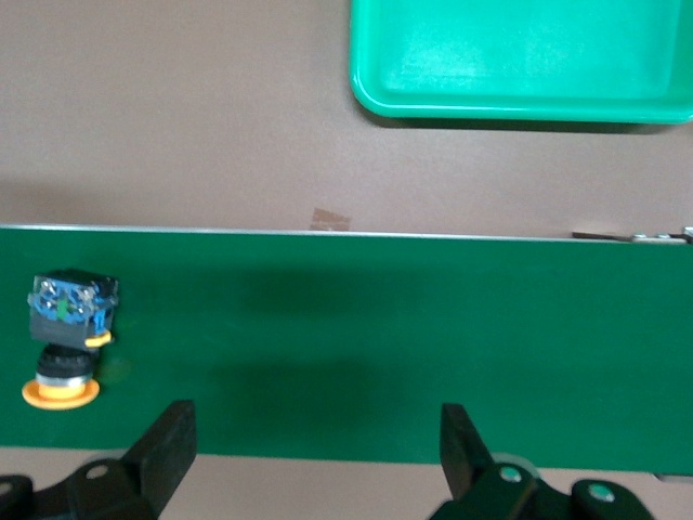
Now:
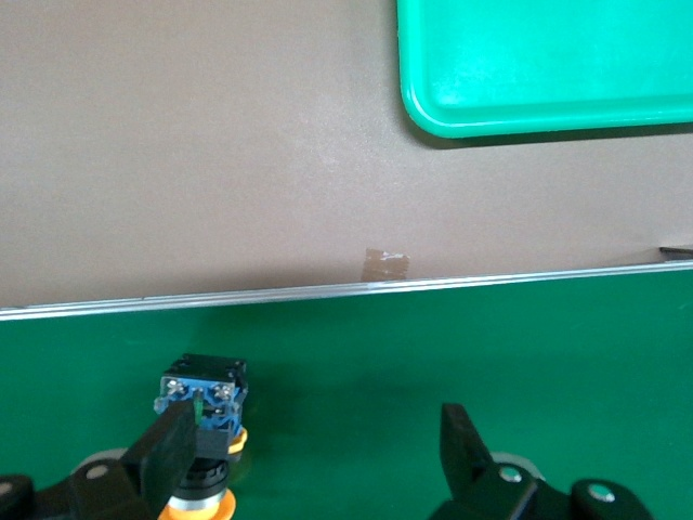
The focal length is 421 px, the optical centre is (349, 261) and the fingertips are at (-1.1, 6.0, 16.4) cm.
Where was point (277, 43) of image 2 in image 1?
[253, 25]
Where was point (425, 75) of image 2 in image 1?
[374, 62]
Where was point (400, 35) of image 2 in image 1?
[352, 25]
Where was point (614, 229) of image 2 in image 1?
[533, 212]
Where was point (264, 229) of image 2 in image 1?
[229, 182]
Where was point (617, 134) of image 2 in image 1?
[542, 128]
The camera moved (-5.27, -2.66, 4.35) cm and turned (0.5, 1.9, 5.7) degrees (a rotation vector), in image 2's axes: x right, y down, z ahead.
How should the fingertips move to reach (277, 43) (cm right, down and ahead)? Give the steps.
Same point in image 1: (253, 25)
Lens distortion: small
Without the rotation = (253, 25) rotated by (-0.5, -1.9, -5.7) degrees = (216, 39)
Shift in x = 216 - 277 = -61 px
Pixels from centre = 216 - 349 = -133 px
Depth = (focal length * move right - pixels from centre * move ahead) / shift = (421 * (-5.27) - (-133) * 4.35) / (-61) = (-2218.67 - (-578.55)) / (-61) = -1640.12 / (-61) = 26.9 cm
Right of the camera: about -4.6 cm
Down from the camera: about -14.1 cm
From the fingertips = (right, down, depth) - fingertips = (-4.6, -14.1, 26.9) - (-1.1, 6.0, 16.4) = (-3.5, -20.1, 10.5) cm
Between the fingers? no
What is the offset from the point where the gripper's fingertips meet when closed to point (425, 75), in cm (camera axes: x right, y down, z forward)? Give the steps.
Same point in image 1: (374, 62)
Lens distortion: small
Without the rotation = (374, 62) rotated by (-0.5, -1.9, -5.7) degrees = (340, 66)
Shift in x = 340 - 425 = -85 px
Pixels from centre = 340 - 349 = -9 px
Depth = (focal length * move right - pixels from centre * move ahead) / shift = (421 * (-5.27) - (-9) * 4.35) / (-85) = (-2218.67 - (-39.15)) / (-85) = -2179.52 / (-85) = 25.6 cm
Right of the camera: about 4.6 cm
Down from the camera: about -11.5 cm
From the fingertips = (right, down, depth) - fingertips = (4.6, -11.5, 25.6) - (-1.1, 6.0, 16.4) = (5.7, -17.5, 9.2) cm
Between the fingers? no
